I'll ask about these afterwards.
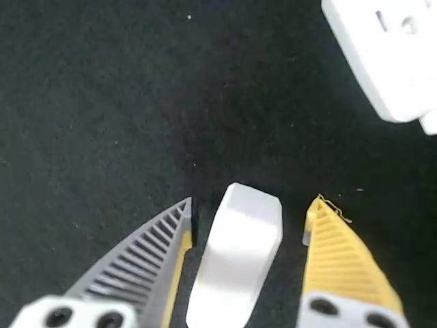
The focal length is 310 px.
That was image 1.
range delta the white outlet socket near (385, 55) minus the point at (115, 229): -4.6 centimeters
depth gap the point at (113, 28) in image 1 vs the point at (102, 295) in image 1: 5.9 centimeters
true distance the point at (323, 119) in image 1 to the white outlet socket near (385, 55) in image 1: 3.2 centimeters
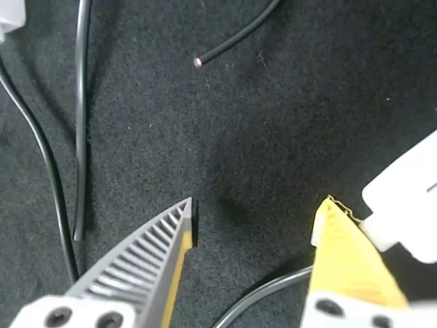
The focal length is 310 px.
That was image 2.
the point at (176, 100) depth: 14.3 centimeters
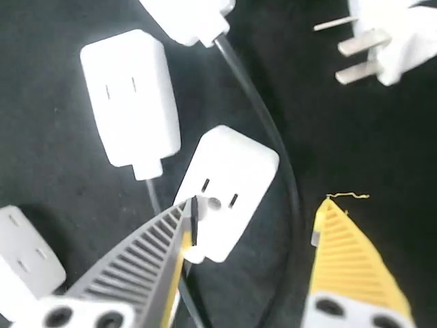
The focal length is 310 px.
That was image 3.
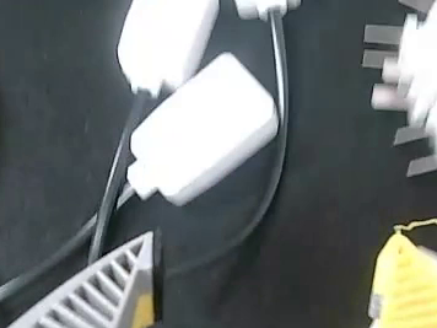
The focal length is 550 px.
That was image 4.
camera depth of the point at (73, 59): 26.5 centimeters
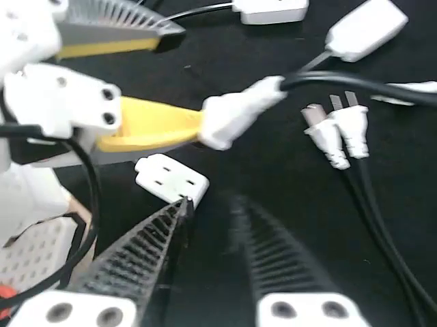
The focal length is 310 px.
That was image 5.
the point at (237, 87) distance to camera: 25.4 centimeters
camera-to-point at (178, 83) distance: 25.8 centimeters
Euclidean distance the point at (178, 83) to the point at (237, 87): 4.9 centimeters
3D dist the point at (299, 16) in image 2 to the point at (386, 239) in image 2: 9.2 centimeters
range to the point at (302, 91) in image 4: 23.3 centimeters
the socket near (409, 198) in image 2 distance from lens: 10.5 centimeters
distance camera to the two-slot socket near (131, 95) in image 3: 13.1 centimeters
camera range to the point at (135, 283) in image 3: 8.5 centimeters
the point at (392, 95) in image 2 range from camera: 11.8 centimeters
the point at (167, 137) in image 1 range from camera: 14.5 centimeters
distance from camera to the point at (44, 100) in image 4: 25.7 centimeters
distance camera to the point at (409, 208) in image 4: 20.4 centimeters
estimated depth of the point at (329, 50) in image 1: 12.6 centimeters
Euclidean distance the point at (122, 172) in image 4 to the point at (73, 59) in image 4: 7.1 centimeters
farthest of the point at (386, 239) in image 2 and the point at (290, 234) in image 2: the point at (290, 234) in image 2
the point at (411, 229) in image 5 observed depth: 22.7 centimeters
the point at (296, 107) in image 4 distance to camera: 23.1 centimeters
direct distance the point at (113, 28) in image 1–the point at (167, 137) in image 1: 5.5 centimeters
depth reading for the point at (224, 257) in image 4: 20.9 centimeters
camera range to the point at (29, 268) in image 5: 22.3 centimeters
